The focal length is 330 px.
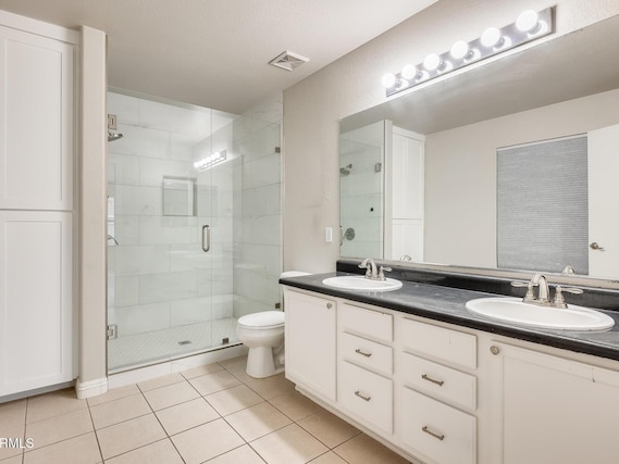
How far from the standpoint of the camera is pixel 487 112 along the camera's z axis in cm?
175

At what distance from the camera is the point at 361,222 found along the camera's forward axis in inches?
95.0

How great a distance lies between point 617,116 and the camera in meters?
1.37

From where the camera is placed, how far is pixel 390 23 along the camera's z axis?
6.90 ft

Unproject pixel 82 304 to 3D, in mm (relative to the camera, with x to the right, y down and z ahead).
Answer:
(-1487, 476, 2163)

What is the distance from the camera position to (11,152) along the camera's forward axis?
6.59 feet

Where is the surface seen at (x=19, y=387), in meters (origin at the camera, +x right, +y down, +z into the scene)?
(-1.80, 0.96, 2.04)

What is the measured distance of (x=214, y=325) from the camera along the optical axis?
3341mm

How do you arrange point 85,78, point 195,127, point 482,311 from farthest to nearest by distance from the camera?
point 195,127
point 85,78
point 482,311

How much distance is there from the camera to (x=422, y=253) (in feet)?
6.67

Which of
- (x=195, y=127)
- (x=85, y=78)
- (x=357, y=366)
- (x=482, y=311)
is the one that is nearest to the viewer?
(x=482, y=311)

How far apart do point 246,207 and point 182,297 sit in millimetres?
1151

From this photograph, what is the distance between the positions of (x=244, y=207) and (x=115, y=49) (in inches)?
69.5

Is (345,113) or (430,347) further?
(345,113)

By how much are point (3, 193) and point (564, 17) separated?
3089 millimetres

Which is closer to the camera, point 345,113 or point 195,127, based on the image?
point 345,113

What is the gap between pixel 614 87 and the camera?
137 cm

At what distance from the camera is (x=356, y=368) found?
5.64 ft

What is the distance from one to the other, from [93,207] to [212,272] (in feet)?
5.24

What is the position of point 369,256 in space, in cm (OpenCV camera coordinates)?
(42, 18, 237)

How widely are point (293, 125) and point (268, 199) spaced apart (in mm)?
756

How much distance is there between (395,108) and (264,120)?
1.57 m

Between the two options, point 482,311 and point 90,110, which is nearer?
point 482,311
